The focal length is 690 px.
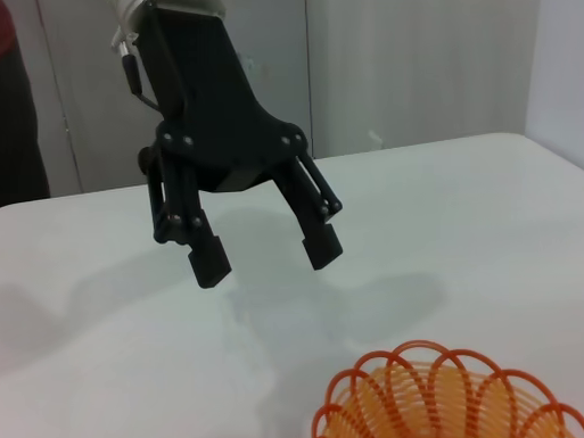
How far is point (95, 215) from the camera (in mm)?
675

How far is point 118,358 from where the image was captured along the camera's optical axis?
48.1cm

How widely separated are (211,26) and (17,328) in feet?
0.947

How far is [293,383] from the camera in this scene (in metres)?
0.454

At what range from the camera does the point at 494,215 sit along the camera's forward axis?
0.655 m

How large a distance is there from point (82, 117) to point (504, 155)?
4.706ft

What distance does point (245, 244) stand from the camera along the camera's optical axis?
61.8cm

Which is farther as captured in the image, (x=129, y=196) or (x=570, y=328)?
(x=129, y=196)

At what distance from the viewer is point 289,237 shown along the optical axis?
0.629 meters

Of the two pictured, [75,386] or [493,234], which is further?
[493,234]

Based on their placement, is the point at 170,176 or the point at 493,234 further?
the point at 493,234

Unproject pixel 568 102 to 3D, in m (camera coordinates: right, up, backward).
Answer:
(0.298, 0.125, -0.750)

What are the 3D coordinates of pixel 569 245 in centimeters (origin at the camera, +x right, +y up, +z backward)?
(24.3, -2.3, -60.5)

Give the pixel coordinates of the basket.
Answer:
[470,436]

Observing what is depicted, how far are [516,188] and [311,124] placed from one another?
1.467 meters

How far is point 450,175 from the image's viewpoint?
2.417 feet

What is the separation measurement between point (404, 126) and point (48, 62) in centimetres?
96.7

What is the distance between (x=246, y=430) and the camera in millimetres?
418
